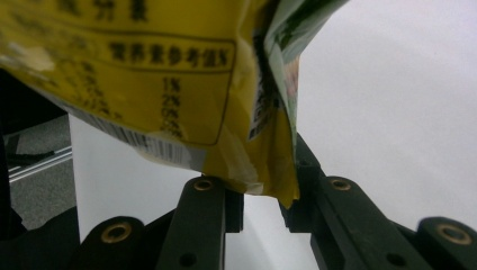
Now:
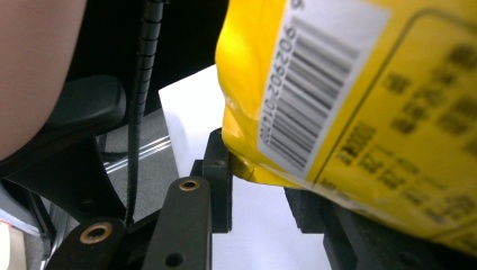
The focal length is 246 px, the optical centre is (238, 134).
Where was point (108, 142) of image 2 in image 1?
[21, 143]
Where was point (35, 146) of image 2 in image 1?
out of view
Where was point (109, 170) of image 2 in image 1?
[21, 175]
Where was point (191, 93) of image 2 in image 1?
hidden
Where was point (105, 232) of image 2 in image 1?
on the gripper
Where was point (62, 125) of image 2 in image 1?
out of view
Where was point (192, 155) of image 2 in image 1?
hidden
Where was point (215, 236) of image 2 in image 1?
[108, 206]
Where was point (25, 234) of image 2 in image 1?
out of view
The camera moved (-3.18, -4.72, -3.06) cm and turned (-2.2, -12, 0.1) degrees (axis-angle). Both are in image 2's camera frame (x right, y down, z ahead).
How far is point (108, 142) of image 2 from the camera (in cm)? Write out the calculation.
Same point in image 1: (21, 143)
Lens distortion: small
Corrected for the turn = (21, 143) rotated by (2.2, 12, -0.1) degrees = (99, 133)
Disparity in x = 99 - 108 = -9 px, too small to triangulate
Depth by eye ≈ 133.3 cm
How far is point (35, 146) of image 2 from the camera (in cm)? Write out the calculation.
Same point in image 1: out of view, so can't triangulate
Depth by eye ≈ 21.7 cm
